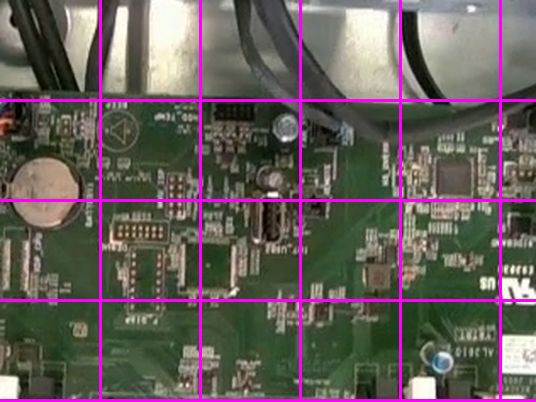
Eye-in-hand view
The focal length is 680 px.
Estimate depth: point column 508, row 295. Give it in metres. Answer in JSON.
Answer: {"result_m": 0.216}
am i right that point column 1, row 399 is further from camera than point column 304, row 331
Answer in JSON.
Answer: {"result": false}
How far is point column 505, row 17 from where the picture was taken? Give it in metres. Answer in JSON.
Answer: {"result_m": 0.229}
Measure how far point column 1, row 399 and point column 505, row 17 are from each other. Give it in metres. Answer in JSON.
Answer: {"result_m": 0.195}
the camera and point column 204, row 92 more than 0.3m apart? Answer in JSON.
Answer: {"result": false}
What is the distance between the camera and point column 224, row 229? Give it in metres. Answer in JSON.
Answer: {"result_m": 0.202}
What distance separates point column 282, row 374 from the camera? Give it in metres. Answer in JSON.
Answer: {"result_m": 0.205}
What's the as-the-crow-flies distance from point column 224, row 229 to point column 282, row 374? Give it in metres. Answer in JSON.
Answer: {"result_m": 0.046}
